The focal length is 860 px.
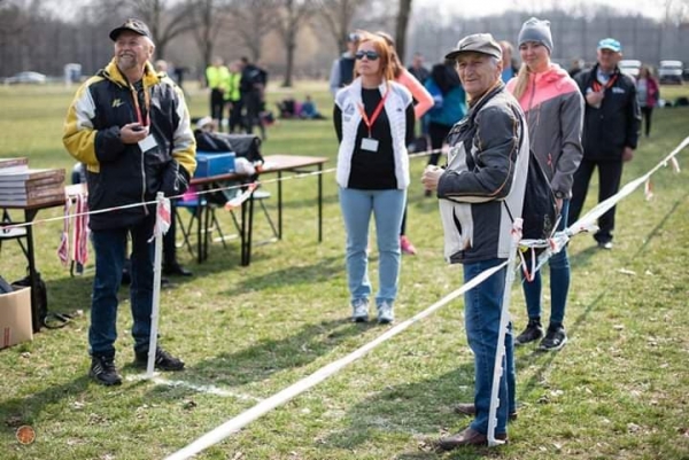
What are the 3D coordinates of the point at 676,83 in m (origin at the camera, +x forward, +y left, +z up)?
(35.22, -13.55, 5.99)

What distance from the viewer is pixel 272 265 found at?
8477mm

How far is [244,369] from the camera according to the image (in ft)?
18.1

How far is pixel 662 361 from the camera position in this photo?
5.53m

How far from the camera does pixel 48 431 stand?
14.7 feet

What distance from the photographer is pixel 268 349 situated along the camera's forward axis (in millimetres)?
5945

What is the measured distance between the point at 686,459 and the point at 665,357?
1595 millimetres

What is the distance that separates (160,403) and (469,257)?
2.03 metres

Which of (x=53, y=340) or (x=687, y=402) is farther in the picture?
(x=53, y=340)

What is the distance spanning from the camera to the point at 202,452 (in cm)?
426

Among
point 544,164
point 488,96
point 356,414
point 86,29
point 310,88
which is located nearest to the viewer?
point 488,96

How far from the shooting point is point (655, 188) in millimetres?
12734

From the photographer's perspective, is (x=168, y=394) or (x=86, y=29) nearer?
(x=168, y=394)

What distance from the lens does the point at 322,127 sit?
2645 cm

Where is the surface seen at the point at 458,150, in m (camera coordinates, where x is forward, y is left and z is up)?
(3.99, -0.53, 0.37)

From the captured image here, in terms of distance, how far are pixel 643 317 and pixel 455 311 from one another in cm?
141

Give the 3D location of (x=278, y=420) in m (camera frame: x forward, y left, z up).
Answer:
(4.65, 0.36, -1.03)

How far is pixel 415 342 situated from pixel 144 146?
2.31m

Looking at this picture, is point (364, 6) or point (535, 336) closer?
point (535, 336)

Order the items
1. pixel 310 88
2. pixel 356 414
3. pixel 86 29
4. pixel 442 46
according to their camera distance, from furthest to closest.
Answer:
pixel 86 29, pixel 310 88, pixel 442 46, pixel 356 414

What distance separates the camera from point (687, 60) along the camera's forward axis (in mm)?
38969

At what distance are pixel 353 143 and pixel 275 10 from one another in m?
66.1

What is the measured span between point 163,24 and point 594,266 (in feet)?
249
